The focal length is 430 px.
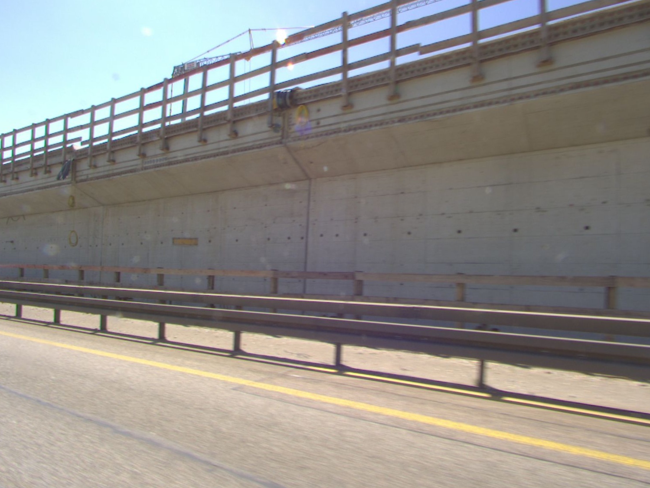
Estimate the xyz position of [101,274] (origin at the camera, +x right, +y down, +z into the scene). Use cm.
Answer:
(-845, 110, 1618)

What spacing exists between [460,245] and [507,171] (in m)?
1.67

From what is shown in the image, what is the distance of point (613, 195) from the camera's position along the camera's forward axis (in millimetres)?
7493

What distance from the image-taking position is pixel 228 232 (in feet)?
41.3

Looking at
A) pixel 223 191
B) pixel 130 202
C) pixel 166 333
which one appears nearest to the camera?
pixel 166 333

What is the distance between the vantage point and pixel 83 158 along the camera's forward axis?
1500 centimetres

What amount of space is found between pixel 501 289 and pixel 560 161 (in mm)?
2543

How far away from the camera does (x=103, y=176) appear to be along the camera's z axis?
47.1 ft

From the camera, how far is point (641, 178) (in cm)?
728

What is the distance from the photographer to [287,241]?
1136 cm

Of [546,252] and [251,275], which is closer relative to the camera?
[546,252]

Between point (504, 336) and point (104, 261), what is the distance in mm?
14174

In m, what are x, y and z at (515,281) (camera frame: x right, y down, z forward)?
(3.05, 0.57, 6.76)

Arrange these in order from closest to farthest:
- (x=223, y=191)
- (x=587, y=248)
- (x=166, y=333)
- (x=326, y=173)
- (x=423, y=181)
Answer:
(x=587, y=248) → (x=166, y=333) → (x=423, y=181) → (x=326, y=173) → (x=223, y=191)

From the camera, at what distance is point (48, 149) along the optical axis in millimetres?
16112

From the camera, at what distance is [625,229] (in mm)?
7387

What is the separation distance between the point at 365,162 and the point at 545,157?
3.71m

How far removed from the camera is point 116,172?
13.9 m

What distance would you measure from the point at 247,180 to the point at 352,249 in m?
3.71

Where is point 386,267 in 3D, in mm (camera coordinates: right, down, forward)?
(1420, 514, 9776)

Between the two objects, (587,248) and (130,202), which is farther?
(130,202)

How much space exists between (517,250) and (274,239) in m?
6.12

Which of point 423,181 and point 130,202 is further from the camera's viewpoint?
point 130,202
